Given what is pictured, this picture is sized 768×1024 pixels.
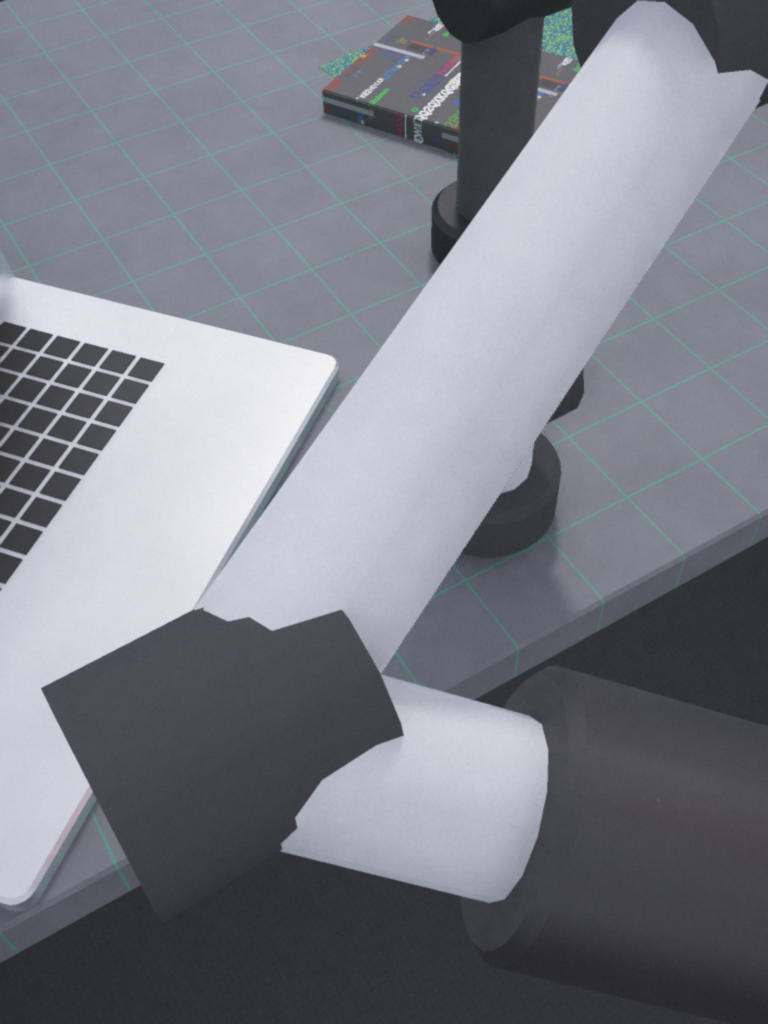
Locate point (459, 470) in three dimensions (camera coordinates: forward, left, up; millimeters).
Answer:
(248, -17, 9)

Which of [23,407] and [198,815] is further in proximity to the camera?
[23,407]

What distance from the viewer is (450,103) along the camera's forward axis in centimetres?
80.0

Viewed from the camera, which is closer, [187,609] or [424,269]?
[187,609]

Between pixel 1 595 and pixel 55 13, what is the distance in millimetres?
622

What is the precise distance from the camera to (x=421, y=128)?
79.3 centimetres

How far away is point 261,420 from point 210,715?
1.320ft

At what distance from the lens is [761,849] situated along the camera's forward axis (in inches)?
9.30

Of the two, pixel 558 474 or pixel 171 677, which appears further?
pixel 558 474

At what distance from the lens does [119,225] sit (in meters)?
0.749

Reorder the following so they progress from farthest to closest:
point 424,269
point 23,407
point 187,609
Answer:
point 424,269
point 23,407
point 187,609

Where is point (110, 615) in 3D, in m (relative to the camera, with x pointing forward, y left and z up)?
(0.533, 0.133, -0.050)

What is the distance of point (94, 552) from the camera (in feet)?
1.829

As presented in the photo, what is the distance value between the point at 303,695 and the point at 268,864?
119.5 centimetres

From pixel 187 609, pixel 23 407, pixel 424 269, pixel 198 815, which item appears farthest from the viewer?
pixel 424 269

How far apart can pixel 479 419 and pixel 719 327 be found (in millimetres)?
468

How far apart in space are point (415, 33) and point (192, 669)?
0.760m

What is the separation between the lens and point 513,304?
0.834 ft

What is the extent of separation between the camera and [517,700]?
27.9cm

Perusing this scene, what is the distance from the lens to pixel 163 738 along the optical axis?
0.722 ft

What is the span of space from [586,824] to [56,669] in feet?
1.138

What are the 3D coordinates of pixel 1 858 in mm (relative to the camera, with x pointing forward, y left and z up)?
(457, 160, -145)

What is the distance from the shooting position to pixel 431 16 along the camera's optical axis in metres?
0.921
